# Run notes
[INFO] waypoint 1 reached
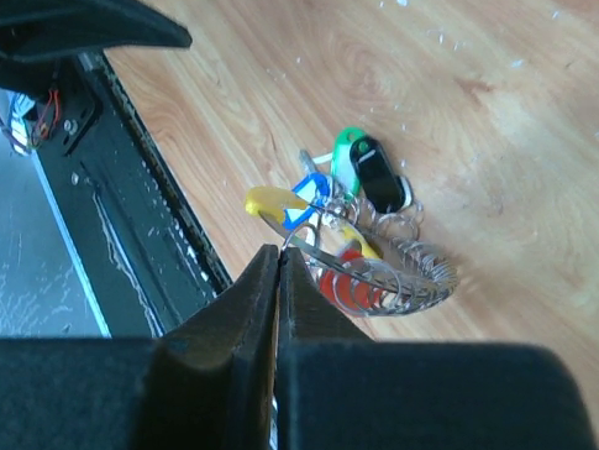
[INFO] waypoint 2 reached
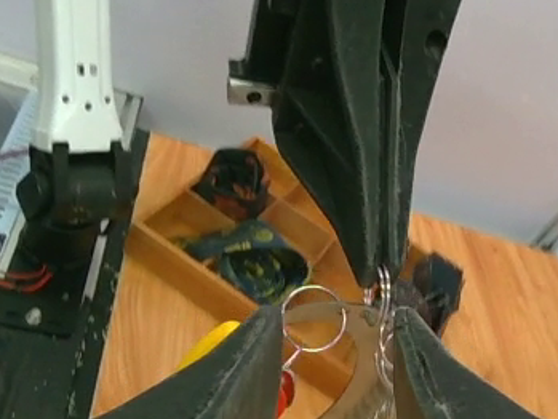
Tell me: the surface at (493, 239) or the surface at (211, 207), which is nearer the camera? I'd say the surface at (211, 207).
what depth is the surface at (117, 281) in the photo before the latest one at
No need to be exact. Somewhere near 42 centimeters.
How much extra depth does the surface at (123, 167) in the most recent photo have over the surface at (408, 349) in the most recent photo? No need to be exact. Looks like 46 centimeters.
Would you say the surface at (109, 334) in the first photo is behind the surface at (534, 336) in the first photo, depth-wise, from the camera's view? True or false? True.
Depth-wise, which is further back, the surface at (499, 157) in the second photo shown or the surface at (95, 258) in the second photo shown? The surface at (499, 157) in the second photo shown is the farther one.
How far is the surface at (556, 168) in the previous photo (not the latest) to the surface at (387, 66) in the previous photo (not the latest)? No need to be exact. approx 11 centimeters
